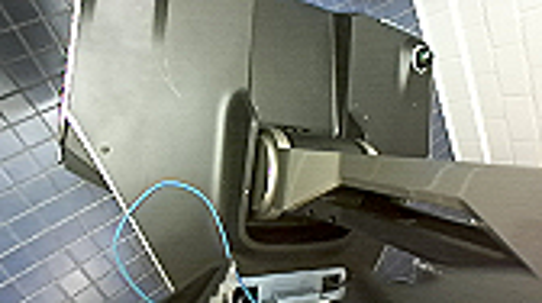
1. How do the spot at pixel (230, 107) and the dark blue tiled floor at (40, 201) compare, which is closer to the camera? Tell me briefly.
the spot at pixel (230, 107)
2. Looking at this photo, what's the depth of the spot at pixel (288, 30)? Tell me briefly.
0.486 m, roughly.
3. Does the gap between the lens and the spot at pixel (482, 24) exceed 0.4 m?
yes
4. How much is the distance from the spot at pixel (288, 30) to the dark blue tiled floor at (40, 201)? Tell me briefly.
Looks like 0.797 m.
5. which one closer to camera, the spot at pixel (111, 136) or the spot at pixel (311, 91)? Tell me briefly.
Closer: the spot at pixel (111, 136)
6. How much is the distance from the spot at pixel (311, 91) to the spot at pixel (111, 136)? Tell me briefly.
Just about 0.316 m.
